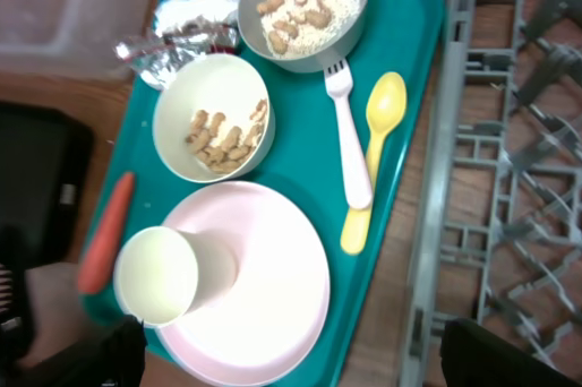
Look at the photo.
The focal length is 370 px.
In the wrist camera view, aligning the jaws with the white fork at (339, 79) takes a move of 4.1 centimetres to the right and 3.3 centimetres up.
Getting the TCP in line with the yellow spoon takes 8.1 centimetres to the right and 1.9 centimetres up.
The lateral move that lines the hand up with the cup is 9.2 centimetres to the left.
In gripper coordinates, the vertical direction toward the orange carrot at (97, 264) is down.
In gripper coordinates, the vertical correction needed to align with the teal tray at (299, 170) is 4.7 centimetres down.
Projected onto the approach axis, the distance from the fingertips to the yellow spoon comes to 25.5 centimetres.
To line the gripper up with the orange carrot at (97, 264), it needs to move 20.8 centimetres to the left.
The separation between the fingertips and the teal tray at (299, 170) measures 26.3 centimetres.
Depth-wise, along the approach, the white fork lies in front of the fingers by 28.2 centimetres.
